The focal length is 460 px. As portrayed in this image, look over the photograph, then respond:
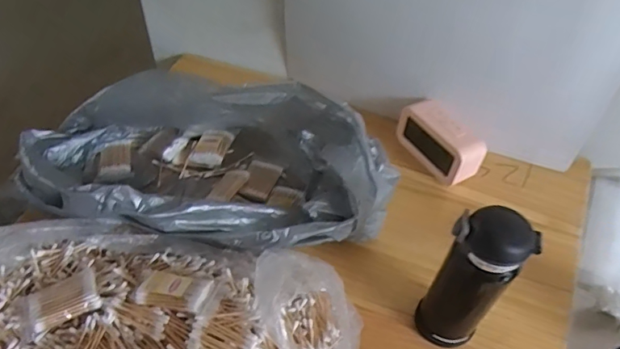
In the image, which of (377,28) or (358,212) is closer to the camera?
(358,212)

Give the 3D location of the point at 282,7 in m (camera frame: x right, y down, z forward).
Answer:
(-0.052, -0.283, 0.806)

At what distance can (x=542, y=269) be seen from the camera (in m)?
0.644

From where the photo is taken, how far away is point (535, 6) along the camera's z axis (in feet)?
2.160

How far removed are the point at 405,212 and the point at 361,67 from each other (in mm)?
269

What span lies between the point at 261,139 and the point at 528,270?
42.7 cm

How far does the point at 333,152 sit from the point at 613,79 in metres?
0.382

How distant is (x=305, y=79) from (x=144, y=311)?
544mm

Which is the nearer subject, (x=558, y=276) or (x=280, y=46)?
(x=558, y=276)

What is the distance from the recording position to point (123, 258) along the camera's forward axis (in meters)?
0.550

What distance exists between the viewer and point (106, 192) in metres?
0.526

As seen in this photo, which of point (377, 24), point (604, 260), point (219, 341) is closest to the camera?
point (219, 341)

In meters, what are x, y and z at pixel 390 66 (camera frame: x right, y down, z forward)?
(0.128, -0.177, 0.807)

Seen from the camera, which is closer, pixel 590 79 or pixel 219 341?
pixel 219 341

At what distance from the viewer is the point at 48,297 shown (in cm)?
46.2

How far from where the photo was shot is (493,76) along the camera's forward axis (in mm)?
734

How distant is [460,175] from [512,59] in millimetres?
174

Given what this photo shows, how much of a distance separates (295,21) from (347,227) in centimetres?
41.6

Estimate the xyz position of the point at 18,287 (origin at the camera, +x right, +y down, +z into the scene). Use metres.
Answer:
(-0.344, 0.132, 0.489)

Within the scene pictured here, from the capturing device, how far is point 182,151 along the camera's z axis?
29.62 inches

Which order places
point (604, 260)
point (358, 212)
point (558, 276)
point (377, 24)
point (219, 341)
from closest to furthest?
point (219, 341) < point (358, 212) < point (558, 276) < point (604, 260) < point (377, 24)

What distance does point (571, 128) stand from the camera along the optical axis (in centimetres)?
73.2

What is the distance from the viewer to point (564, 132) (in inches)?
29.07
